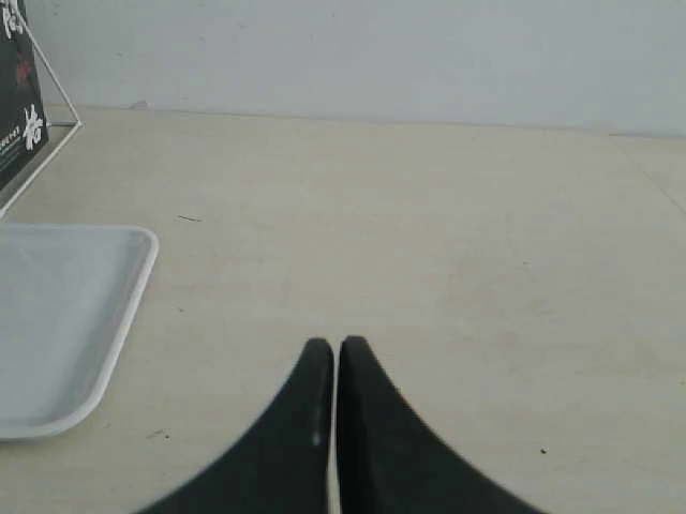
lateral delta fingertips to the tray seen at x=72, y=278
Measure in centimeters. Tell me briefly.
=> Probably 19.6 centimeters left.
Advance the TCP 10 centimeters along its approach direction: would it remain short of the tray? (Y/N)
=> Y
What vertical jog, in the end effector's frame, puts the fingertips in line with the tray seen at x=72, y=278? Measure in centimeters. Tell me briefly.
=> Go 9.6 centimeters down.
